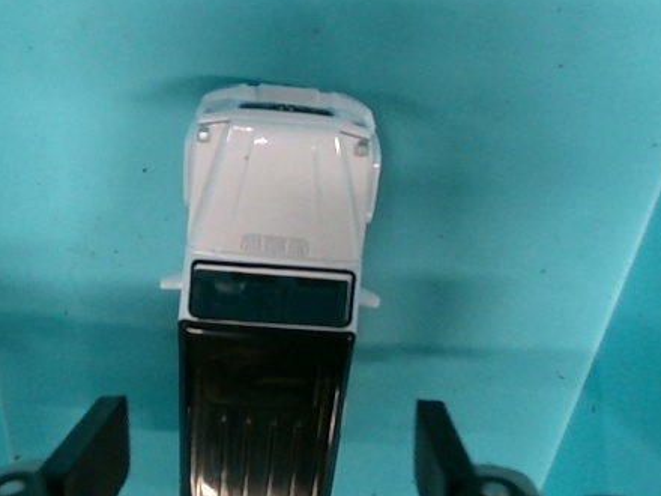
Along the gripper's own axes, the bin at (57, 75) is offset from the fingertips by 61 millimeters to the left, 97 millimeters up and 10 millimeters forward.
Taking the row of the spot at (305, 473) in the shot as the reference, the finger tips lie above it.
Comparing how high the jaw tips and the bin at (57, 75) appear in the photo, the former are lower.
